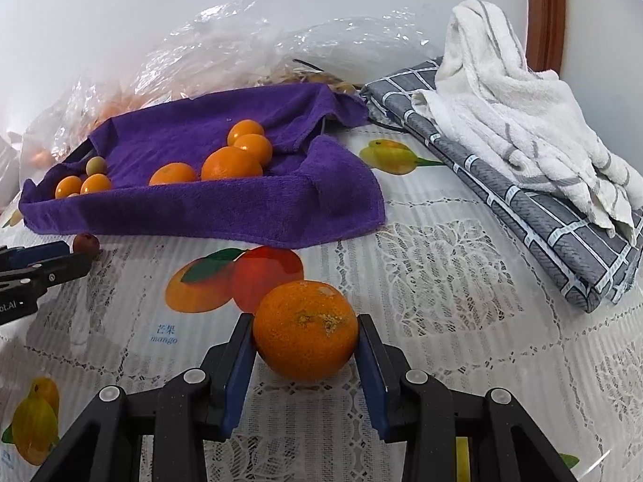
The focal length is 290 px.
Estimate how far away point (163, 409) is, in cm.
6.0
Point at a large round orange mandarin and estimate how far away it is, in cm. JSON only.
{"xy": [305, 323], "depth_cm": 10.0}
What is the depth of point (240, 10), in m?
0.281
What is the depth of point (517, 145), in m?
0.160
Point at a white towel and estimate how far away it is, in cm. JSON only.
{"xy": [517, 117], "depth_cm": 16.0}
